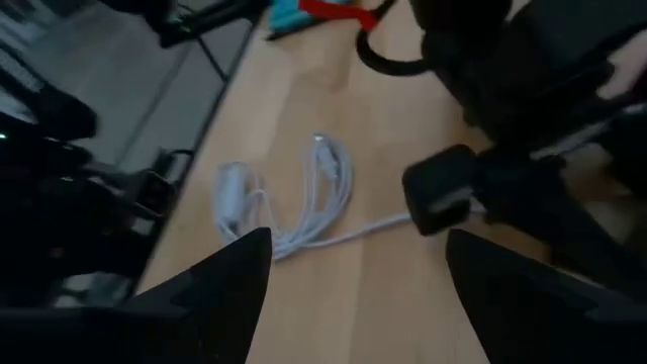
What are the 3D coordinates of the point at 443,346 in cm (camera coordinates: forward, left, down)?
(20.6, -7.5, 10.3)

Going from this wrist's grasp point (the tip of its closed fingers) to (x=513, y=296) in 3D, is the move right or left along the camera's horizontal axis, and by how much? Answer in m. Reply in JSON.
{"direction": "right", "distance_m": 0.032}

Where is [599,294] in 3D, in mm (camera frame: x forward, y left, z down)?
(63, -54, 22)

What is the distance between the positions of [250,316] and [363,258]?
0.184 m

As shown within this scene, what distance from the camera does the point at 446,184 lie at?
0.178 m

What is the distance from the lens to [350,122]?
1.158ft

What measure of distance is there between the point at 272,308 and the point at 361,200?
119mm

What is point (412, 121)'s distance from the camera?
0.315 meters

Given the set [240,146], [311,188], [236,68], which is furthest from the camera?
[236,68]

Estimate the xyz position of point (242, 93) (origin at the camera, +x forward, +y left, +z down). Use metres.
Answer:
(0.493, 0.125, -0.135)

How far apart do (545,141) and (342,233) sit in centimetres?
16.3

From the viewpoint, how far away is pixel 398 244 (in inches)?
10.10

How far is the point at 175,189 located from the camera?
412mm

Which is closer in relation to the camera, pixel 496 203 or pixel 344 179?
pixel 496 203

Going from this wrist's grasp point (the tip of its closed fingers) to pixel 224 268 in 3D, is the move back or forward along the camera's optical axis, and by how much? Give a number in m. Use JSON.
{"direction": "back", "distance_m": 0.034}

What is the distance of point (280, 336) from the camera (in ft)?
0.835

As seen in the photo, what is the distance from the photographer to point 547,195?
172 millimetres

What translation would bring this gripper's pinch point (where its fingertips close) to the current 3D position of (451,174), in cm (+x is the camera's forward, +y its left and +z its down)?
(7.1, -5.9, -2.3)

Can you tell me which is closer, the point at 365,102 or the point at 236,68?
the point at 365,102

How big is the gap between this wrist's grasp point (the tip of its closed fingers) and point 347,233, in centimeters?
17.3

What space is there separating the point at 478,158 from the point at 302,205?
177mm

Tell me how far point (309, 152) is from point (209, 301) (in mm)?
298

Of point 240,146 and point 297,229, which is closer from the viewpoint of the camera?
point 297,229

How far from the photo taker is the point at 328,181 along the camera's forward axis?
12.73 inches

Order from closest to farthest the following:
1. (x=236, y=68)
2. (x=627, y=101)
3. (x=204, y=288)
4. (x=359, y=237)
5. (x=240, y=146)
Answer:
(x=204, y=288) < (x=627, y=101) < (x=359, y=237) < (x=240, y=146) < (x=236, y=68)

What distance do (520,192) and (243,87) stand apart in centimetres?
42.8

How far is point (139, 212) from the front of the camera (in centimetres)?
37.7
